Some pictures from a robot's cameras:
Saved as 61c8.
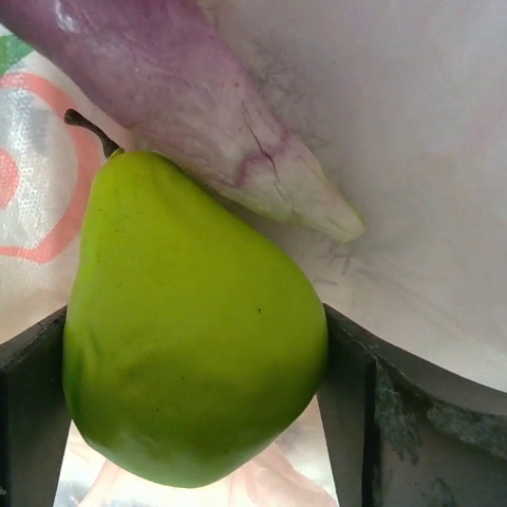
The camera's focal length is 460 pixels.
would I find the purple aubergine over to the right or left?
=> Left.
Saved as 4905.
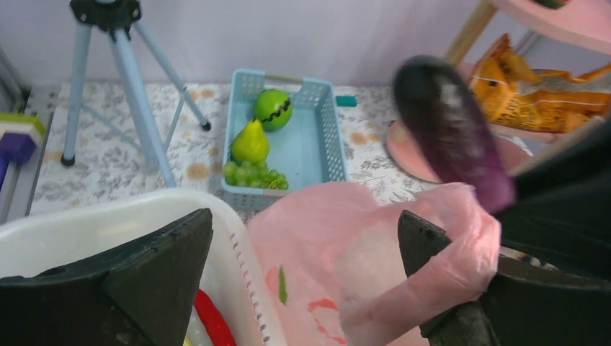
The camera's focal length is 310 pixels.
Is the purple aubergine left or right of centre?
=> Right.
